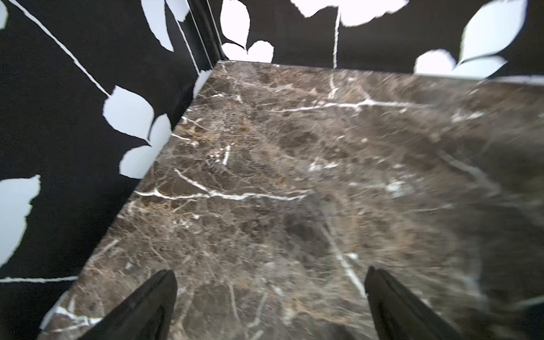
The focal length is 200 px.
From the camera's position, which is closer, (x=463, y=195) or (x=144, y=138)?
(x=463, y=195)

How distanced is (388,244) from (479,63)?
389 millimetres

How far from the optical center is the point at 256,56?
48.7 centimetres

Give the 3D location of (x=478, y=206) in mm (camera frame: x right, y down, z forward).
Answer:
(265, 43, 259)

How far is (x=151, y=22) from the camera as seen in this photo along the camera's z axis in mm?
340

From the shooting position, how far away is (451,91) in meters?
0.355

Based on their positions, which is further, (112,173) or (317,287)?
(112,173)

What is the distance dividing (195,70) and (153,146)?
0.644 ft

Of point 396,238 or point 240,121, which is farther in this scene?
point 240,121

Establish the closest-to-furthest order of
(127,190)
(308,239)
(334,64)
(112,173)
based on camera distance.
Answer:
(308,239), (112,173), (127,190), (334,64)

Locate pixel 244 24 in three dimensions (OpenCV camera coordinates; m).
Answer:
(-0.061, -0.302, 0.434)

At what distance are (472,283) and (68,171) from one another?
513mm

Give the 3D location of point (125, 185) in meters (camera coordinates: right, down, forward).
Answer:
(-0.260, 0.025, 0.352)

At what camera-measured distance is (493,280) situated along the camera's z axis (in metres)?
0.221

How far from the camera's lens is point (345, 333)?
21.5 cm

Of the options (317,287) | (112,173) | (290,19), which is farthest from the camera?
(290,19)

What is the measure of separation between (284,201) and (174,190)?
0.182m

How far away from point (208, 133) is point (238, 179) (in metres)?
0.121

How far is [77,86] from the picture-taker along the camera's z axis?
0.263 meters

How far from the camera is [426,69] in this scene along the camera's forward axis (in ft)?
1.330

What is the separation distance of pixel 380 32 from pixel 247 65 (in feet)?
0.932

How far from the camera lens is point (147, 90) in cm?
35.8

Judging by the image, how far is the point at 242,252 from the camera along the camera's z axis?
268 millimetres
